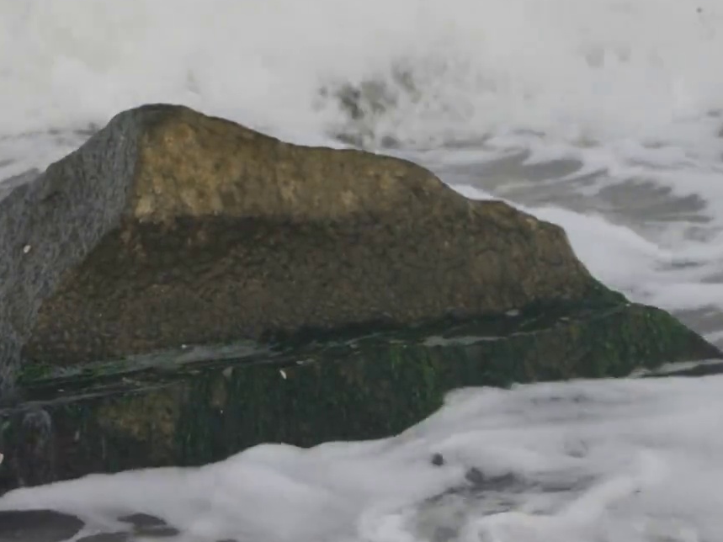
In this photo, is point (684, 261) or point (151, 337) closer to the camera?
point (151, 337)

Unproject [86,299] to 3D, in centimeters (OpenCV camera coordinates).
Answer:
(-67, 7, 295)

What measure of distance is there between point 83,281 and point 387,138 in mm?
5826

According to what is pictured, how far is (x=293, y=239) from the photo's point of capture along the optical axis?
10.2 feet

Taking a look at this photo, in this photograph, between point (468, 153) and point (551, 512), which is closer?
point (551, 512)

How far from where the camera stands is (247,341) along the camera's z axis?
3079 millimetres

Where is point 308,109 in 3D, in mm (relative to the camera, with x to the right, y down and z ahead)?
(-395, -1202, 9042)

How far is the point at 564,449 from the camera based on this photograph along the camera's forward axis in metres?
2.87

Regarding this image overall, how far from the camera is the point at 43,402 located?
2.72m

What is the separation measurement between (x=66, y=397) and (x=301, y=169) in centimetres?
84

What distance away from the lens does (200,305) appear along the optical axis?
3055mm

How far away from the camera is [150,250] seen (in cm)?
296

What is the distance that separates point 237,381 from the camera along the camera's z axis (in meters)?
2.87

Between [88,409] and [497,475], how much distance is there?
36.5 inches

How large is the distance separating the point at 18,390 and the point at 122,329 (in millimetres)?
294

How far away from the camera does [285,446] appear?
285cm

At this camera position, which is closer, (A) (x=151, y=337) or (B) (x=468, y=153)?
(A) (x=151, y=337)

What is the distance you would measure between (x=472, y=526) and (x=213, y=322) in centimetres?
96

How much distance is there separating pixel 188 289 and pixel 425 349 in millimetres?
621

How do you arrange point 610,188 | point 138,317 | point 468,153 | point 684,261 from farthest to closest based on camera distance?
point 468,153 → point 610,188 → point 684,261 → point 138,317

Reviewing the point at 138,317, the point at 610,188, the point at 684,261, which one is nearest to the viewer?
the point at 138,317

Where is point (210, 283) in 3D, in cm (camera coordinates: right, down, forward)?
(-38, 3, 307)

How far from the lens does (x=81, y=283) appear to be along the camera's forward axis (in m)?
2.93
